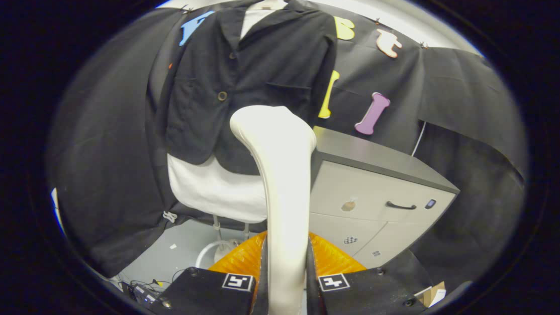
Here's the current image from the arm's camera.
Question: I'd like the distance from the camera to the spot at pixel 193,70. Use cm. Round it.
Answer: 32

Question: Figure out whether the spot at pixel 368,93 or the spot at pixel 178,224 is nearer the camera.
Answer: spot at pixel 368,93

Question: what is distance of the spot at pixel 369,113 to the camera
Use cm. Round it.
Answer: 80

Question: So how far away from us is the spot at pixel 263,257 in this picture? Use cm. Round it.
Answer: 9

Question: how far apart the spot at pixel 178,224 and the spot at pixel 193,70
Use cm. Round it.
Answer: 144

